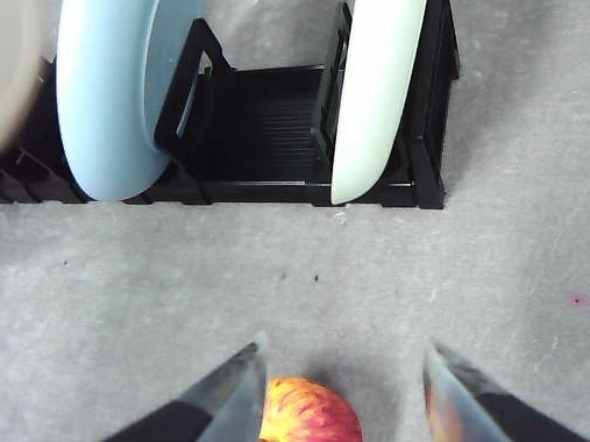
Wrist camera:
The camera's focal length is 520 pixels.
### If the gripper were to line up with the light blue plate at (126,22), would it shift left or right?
left

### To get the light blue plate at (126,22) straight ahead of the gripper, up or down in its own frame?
up

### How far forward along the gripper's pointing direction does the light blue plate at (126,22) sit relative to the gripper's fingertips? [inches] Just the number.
6.8

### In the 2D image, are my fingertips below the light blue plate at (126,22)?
yes

